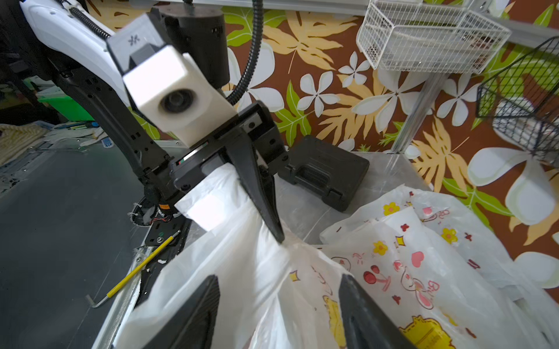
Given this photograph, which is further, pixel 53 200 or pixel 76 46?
pixel 53 200

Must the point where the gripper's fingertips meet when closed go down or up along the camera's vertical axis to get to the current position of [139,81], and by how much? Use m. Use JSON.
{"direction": "up", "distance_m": 0.093}

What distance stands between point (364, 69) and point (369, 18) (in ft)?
0.478

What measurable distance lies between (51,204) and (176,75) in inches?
27.59

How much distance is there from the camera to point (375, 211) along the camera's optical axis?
1.651ft

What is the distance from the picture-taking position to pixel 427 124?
67.2 cm

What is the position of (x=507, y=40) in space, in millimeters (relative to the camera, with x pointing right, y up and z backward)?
(499, 271, -425)

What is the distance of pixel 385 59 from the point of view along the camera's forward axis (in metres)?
0.430

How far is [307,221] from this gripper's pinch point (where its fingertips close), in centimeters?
44.0

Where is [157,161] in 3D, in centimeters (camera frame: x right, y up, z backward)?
(-25.4, 2.4, -41.2)

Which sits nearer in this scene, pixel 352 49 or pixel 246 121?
pixel 246 121

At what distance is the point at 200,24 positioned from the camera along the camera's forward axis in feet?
0.530

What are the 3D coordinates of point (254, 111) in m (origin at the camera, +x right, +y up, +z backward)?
(-0.021, 0.053, -0.178)

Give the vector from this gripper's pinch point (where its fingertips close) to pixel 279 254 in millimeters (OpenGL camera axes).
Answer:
(1, 0, -38)

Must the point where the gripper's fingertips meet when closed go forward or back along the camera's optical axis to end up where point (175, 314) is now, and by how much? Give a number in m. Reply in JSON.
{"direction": "back", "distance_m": 0.027}

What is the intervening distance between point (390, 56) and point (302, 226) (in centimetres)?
41.8

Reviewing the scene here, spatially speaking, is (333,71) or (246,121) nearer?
(246,121)

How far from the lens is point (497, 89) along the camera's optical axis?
461 millimetres

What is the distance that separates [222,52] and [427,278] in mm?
470

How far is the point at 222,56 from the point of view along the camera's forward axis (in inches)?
7.42

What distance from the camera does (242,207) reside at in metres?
0.143

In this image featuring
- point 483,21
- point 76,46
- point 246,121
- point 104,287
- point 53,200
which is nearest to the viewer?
point 246,121

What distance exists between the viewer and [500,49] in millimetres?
451

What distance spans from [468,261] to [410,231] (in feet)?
0.569

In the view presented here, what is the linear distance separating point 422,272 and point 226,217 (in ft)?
1.361

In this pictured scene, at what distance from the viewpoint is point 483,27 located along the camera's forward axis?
458 millimetres

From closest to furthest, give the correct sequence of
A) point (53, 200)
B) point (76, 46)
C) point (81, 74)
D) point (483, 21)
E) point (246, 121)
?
point (246, 121)
point (76, 46)
point (81, 74)
point (483, 21)
point (53, 200)
